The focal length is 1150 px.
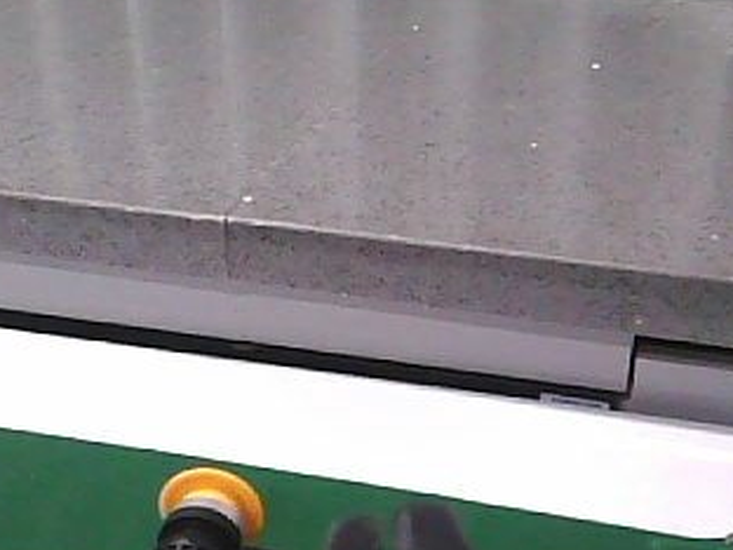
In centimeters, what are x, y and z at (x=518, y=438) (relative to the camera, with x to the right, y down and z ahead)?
(7.6, 8.2, 57.2)

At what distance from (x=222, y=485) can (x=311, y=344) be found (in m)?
0.231

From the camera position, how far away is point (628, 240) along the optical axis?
577mm

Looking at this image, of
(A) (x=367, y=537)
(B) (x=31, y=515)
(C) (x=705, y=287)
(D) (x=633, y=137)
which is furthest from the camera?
(D) (x=633, y=137)

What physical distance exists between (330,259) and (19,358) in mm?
184

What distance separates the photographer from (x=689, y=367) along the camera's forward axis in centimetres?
57.5

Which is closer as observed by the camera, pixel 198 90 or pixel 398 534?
pixel 398 534

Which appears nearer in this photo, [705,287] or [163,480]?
[163,480]

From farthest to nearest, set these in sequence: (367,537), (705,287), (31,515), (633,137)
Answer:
(633,137)
(705,287)
(31,515)
(367,537)

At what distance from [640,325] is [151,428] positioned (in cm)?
24.9

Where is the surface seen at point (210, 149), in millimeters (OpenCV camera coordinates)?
(-91, -73, 674)

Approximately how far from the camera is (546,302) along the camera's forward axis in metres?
0.573

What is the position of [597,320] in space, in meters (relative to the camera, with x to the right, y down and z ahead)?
(0.116, 0.023, 0.571)

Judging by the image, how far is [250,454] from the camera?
1.841 ft

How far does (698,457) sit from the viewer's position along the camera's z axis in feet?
1.829

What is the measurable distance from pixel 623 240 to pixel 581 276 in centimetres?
3.5

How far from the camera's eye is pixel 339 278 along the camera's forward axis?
595 mm

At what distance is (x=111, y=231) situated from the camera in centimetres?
61.4

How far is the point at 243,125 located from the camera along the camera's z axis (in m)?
0.707

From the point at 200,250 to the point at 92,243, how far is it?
6.1 centimetres

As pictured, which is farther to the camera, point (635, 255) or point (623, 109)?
point (623, 109)

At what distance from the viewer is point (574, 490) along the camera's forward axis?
0.536m

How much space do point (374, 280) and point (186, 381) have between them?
0.117 metres
